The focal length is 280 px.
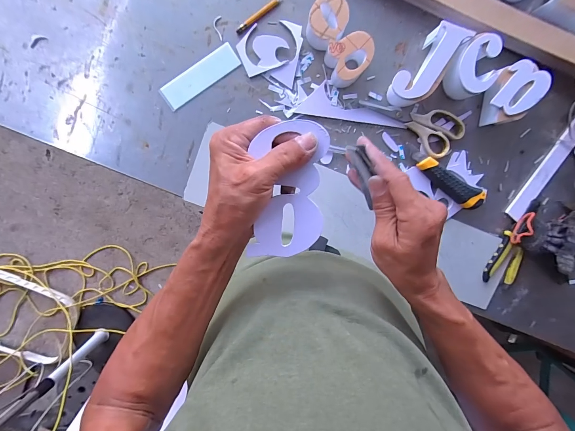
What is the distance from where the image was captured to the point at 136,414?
0.268 m

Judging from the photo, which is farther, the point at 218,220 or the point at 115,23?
the point at 115,23

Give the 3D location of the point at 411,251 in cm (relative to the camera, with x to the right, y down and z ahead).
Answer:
(11.0, 3.2, 25.0)

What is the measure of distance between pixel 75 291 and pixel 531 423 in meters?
1.506

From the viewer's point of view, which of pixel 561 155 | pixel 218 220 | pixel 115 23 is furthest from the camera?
pixel 561 155

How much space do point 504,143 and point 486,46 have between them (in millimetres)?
173

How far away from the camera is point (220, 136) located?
0.246 metres

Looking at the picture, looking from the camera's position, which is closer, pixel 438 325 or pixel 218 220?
pixel 218 220

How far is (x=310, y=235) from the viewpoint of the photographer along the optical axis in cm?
27.1

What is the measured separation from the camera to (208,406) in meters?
0.240

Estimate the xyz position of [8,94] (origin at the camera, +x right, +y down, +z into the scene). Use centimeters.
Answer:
(-43.7, -19.0, 44.2)

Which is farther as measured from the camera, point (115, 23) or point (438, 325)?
point (115, 23)

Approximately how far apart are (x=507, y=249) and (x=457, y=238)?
3.69 inches

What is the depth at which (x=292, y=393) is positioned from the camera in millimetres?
231

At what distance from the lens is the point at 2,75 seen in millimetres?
437

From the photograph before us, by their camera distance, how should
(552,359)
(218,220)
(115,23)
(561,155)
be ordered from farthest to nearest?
(552,359)
(561,155)
(115,23)
(218,220)

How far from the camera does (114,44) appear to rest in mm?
441

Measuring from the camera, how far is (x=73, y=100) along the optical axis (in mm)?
449

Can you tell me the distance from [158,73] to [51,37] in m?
0.162

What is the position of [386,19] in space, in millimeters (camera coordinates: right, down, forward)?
(165, -328, 472)

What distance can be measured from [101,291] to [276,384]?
4.230 feet

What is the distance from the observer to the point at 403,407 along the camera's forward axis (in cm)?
20.5

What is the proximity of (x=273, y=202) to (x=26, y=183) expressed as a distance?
142.7cm
